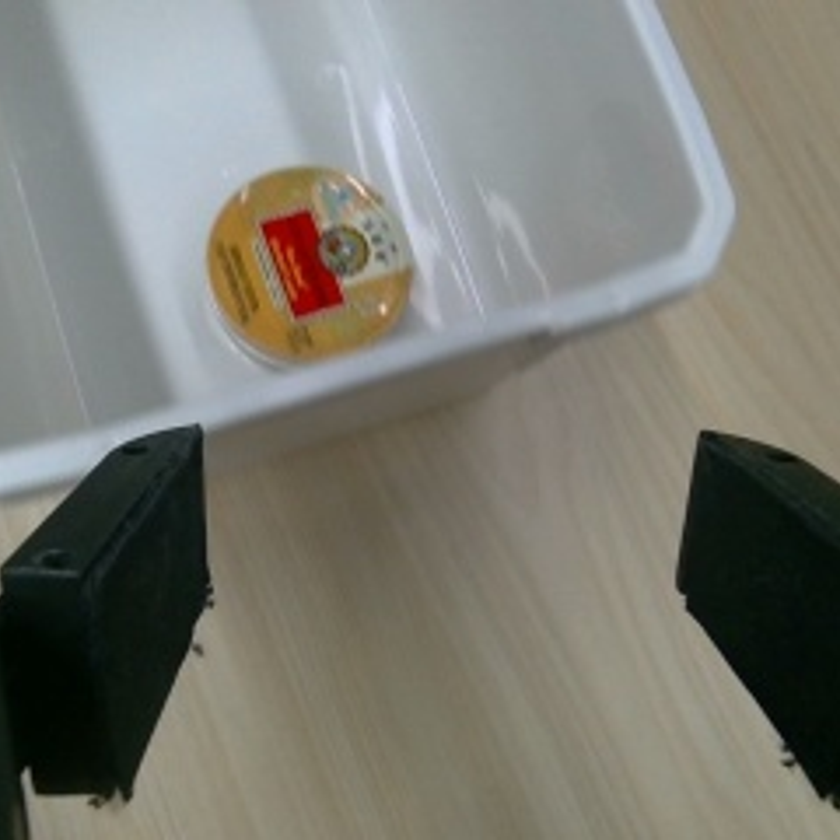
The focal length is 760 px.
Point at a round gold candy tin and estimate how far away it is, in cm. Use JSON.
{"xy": [306, 253], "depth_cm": 25.4}
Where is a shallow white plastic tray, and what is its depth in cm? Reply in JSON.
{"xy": [33, 134], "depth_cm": 28.4}
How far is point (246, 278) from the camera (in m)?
0.250
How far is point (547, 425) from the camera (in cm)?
29.1
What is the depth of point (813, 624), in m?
0.077
